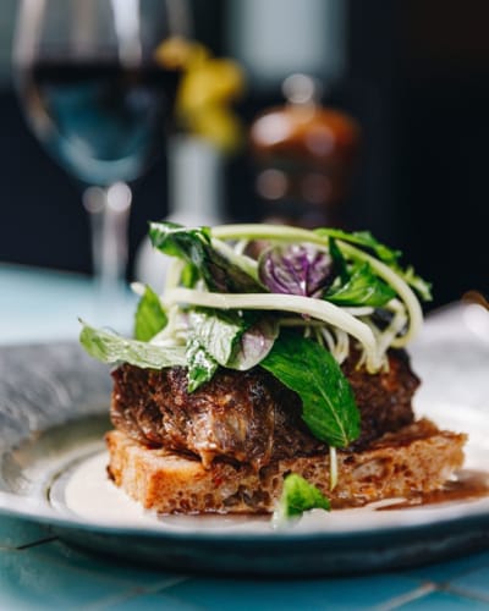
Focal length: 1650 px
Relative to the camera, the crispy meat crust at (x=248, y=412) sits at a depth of 48.9 cm.
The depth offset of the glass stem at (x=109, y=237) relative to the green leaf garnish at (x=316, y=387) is 35.7 cm.
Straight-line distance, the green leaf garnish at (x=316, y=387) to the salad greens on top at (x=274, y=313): 2.8 cm.
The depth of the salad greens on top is 50.3 cm.
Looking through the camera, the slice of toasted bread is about 49.4 cm away.
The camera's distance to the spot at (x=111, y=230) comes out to 84.9 cm.
